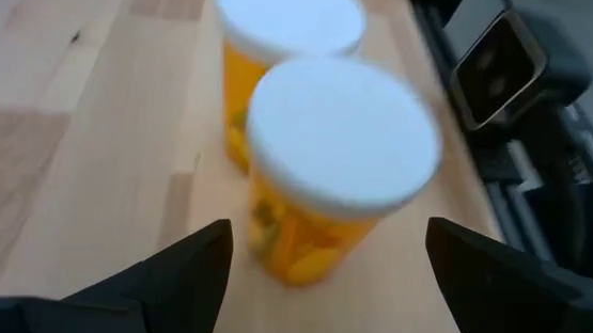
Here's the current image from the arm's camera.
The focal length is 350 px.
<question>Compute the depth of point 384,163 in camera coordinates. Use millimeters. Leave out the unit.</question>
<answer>73</answer>
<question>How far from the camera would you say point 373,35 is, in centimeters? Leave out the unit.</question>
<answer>22.5</answer>
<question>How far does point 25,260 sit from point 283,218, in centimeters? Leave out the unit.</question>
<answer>9.1</answer>
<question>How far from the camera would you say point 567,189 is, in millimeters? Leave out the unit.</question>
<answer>139</answer>
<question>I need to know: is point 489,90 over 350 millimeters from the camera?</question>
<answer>no</answer>
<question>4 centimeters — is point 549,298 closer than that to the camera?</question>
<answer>no</answer>
